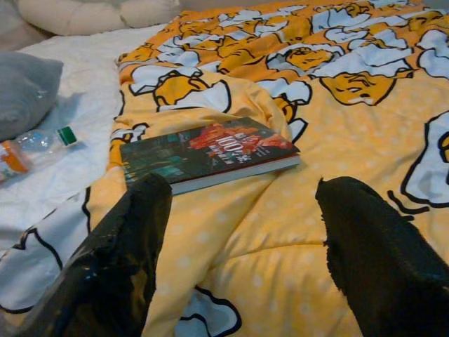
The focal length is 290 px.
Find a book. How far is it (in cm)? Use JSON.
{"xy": [197, 158], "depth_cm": 34.3}
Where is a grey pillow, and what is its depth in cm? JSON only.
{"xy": [30, 78], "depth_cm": 55.2}
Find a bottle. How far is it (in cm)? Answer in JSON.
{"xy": [36, 149], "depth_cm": 47.5}
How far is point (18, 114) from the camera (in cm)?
47.5
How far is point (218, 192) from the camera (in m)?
0.297
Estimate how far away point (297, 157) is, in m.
0.339
